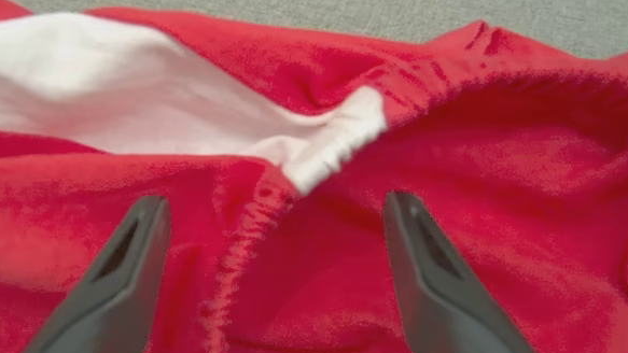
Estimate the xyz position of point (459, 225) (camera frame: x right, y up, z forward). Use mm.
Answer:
(31, -10, 117)

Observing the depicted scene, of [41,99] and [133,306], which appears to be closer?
[133,306]

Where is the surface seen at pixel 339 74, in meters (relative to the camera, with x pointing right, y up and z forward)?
(0.005, 0.021, 0.113)

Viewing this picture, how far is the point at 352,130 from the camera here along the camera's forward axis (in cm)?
9.8

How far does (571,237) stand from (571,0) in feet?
0.487

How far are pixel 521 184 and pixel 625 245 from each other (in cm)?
2.6

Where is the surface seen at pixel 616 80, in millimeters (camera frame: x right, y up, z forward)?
(56, 18, 104)

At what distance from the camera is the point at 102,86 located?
0.106 meters

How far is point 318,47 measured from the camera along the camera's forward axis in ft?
0.365

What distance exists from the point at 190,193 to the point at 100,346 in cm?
4.4

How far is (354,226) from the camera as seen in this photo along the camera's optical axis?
0.119 meters

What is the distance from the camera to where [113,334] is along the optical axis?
0.256 feet

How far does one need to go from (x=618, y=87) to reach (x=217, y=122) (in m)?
0.078

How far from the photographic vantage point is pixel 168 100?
0.364ft

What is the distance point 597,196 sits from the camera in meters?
0.116

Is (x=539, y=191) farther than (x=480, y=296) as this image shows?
Yes

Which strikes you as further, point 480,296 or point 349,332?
point 349,332

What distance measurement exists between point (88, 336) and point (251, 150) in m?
0.054

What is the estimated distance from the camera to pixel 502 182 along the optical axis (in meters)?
0.115

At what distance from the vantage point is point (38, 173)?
0.340 ft

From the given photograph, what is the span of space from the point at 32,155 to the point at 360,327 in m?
0.076
